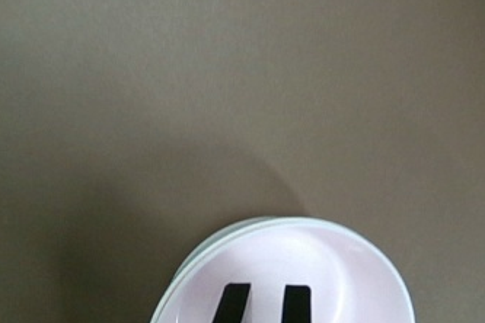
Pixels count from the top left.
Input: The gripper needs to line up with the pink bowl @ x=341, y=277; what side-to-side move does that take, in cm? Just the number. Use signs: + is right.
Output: 2.8
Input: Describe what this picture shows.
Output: A pale pinkish-white round container with a light rim sits against a plain brownish surface, with two dark gripper fingers in front of it at the bottom of the view.
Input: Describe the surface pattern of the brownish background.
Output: Plain, with no bold pattern
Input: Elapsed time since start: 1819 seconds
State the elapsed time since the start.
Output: 1819 seconds
